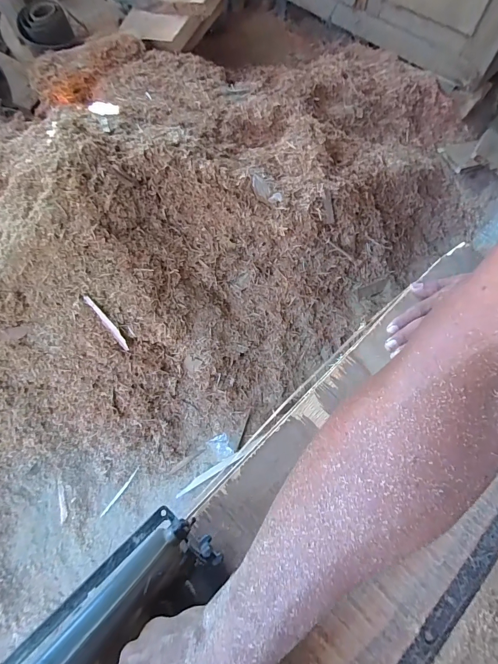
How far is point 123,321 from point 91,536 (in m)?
0.551

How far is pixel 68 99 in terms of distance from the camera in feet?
3.383

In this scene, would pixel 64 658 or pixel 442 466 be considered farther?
pixel 64 658

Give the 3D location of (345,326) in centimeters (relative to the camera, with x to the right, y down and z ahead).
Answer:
(27.4, -1.5, 95.6)

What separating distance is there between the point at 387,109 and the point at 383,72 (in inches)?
5.72

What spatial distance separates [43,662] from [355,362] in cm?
39.7

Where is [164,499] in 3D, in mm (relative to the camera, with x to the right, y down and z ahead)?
(-218, 432, 873)

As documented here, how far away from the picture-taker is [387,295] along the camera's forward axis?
1.017 m

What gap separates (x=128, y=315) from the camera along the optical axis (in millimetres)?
758

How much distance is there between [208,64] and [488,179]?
96.8 centimetres

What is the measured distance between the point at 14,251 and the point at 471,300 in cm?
82.4

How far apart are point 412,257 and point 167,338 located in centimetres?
80.8

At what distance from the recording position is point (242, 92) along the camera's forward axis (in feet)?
3.198

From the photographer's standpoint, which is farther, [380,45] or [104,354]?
[380,45]

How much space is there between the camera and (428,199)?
3.556 feet

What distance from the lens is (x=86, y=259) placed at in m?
0.709

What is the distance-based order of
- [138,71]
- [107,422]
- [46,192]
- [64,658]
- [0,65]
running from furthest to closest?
[0,65]
[138,71]
[107,422]
[46,192]
[64,658]

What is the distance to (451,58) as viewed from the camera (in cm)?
104.3

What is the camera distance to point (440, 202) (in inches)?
43.19

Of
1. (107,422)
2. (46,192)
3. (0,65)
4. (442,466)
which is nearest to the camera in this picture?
(442,466)

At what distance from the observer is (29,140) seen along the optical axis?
0.779m

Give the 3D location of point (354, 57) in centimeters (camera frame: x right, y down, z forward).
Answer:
(36.7, -95.1, 117.3)

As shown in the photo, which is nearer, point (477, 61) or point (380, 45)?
point (477, 61)
